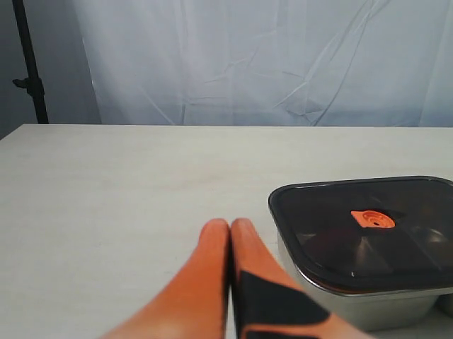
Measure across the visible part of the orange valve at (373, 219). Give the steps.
Real size ≈ 3.3 cm
Edges: (354, 218), (392, 220)
Apparent size = √((392 − 354)² + (220 − 218)²) = 38 px
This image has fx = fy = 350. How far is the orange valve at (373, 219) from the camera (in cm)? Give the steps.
Distance from the camera = focal length × real size / apparent size = 350 × 3.3 / 38 = 30.4 cm
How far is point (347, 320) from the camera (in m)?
0.281
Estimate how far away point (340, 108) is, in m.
0.738
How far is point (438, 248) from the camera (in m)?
0.285
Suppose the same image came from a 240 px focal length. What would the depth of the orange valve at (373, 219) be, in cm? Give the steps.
Distance from the camera = focal length × real size / apparent size = 240 × 3.3 / 38 = 20.8 cm
